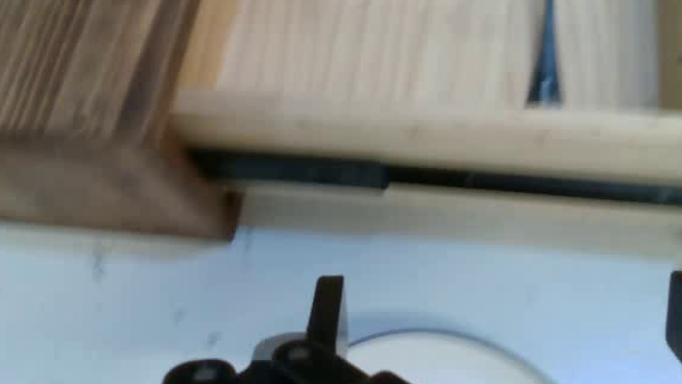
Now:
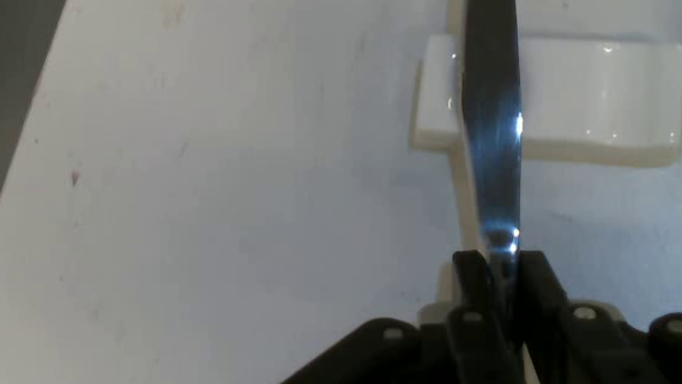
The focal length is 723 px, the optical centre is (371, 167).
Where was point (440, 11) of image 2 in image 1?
out of view
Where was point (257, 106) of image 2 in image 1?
out of view
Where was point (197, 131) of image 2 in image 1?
out of view
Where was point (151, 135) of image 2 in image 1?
out of view
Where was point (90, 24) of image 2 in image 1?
out of view
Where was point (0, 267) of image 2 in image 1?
out of view
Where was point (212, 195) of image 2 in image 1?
out of view
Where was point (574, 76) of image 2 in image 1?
out of view
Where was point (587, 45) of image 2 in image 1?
out of view
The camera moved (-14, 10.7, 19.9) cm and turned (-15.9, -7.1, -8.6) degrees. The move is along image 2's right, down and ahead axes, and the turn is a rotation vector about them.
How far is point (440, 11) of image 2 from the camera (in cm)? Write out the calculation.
Same point in image 1: out of view, so can't triangulate
Depth by eye ≈ 24.2 cm
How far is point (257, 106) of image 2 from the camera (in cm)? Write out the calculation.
Same point in image 1: out of view, so can't triangulate
Depth by eye ≈ 24.5 cm
